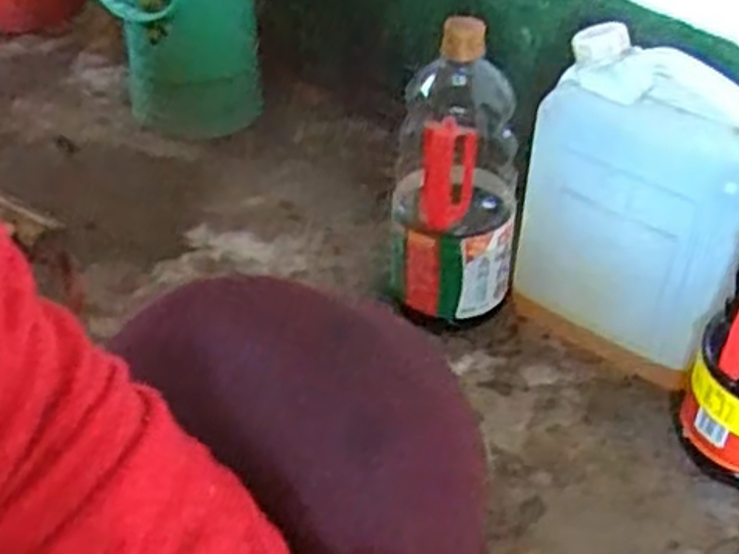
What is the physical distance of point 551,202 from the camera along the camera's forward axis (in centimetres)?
90.0

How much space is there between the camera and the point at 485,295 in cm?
96.9

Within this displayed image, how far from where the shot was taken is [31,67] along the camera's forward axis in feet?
4.558

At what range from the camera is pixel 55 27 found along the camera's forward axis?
1366 millimetres

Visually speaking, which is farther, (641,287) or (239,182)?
(239,182)

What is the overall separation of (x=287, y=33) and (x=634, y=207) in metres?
0.711

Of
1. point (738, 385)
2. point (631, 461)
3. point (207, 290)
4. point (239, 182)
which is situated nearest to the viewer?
point (207, 290)

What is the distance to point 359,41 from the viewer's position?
133.4 cm

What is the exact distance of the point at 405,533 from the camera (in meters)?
0.316

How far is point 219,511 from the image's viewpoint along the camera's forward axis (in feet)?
0.862

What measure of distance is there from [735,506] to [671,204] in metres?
0.257

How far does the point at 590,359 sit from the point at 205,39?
59.2cm

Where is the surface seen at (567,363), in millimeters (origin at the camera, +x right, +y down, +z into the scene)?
(189, 83, 978)

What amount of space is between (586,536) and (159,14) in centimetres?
70.7

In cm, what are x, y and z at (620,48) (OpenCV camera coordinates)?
(20.3, -18.4, 83.4)

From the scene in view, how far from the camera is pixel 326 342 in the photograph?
325 mm

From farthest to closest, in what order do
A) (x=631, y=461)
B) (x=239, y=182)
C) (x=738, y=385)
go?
(x=239, y=182)
(x=631, y=461)
(x=738, y=385)

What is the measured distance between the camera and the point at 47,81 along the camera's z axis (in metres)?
1.375

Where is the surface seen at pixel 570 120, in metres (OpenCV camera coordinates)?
(0.172, -0.134, 0.882)

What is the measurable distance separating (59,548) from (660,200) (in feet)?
2.255

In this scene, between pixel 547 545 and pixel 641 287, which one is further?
pixel 641 287

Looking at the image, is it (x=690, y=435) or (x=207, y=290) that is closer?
(x=207, y=290)

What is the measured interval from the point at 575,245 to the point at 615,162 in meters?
0.098
